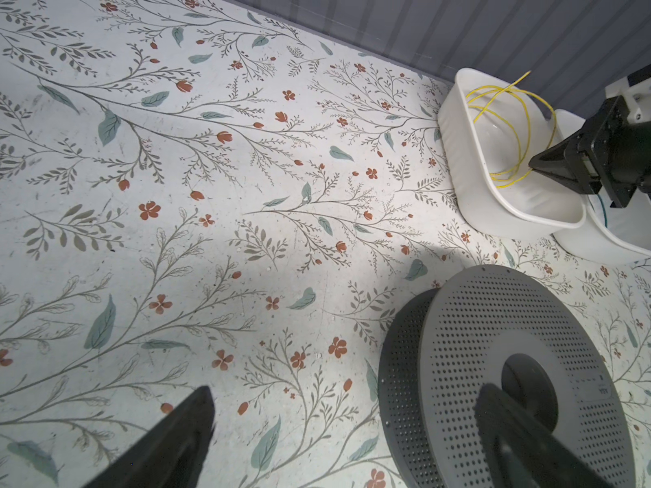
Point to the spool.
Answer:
[482,321]

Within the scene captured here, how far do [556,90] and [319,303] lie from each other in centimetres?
66.5

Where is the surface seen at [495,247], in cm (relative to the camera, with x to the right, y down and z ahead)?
(22.8, 0.4, 35.0)

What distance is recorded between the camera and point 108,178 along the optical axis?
0.250 metres

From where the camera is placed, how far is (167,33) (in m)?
0.340

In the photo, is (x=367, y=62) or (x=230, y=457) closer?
(x=230, y=457)

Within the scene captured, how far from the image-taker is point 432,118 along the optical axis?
427 mm

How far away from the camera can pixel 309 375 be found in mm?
227

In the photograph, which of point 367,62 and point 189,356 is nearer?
point 189,356

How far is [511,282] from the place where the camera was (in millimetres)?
240

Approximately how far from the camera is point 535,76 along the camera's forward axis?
0.513 meters

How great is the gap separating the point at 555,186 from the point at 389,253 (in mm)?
277

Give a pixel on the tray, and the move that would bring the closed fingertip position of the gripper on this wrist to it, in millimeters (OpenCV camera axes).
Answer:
(474, 186), offset (174, -116, 224)

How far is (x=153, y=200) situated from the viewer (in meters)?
0.253

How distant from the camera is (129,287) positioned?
0.721ft

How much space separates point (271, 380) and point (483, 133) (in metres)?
0.471

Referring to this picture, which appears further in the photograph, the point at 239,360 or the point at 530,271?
the point at 530,271

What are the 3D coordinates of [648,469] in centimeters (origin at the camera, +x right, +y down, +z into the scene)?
(35.7, 23.2, 27.6)

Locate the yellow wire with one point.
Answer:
[498,92]

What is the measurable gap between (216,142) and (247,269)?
135mm
